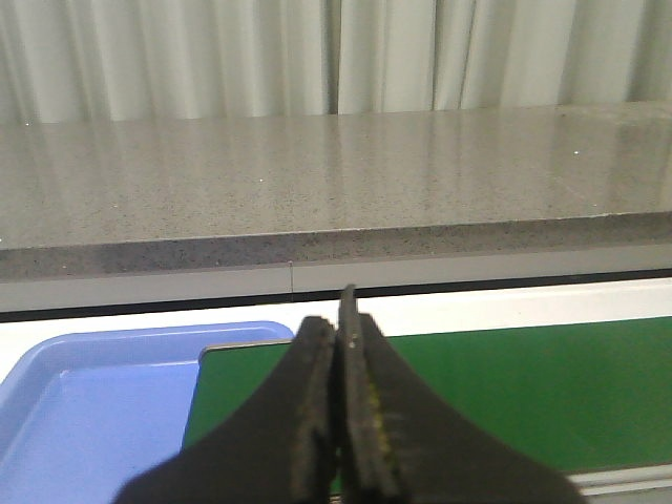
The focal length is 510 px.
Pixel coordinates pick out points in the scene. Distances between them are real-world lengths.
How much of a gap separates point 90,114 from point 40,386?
0.841 metres

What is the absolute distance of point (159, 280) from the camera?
0.612 m

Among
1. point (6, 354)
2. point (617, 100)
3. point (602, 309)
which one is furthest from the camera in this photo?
point (617, 100)

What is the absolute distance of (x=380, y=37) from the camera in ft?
3.828

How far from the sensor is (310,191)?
0.731 m

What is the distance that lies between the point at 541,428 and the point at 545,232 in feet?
1.048

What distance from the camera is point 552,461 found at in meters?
0.332

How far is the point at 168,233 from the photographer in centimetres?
60.1

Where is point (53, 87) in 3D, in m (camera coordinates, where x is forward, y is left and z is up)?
(1.106, 0.604, 0.300)

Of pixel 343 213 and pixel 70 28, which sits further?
pixel 70 28

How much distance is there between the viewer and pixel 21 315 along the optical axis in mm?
613

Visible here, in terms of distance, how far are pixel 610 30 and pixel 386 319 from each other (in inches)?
39.97

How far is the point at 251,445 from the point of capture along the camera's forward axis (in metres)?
0.066

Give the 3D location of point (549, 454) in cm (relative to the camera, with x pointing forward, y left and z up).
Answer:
(33.8, -13.9, -14.7)

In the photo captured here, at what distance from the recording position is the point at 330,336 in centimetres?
10.8

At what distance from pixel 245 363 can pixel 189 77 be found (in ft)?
2.910

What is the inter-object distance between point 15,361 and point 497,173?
0.652 meters

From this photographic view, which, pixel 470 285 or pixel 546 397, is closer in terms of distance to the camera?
pixel 546 397

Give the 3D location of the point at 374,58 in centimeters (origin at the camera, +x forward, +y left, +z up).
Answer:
(118.9, -8.6, 39.2)

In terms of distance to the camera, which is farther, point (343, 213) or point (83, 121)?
point (83, 121)

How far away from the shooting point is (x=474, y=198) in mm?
679

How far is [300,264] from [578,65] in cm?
98.8

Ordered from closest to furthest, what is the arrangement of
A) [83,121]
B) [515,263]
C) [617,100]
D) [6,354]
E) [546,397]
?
1. [546,397]
2. [6,354]
3. [515,263]
4. [83,121]
5. [617,100]
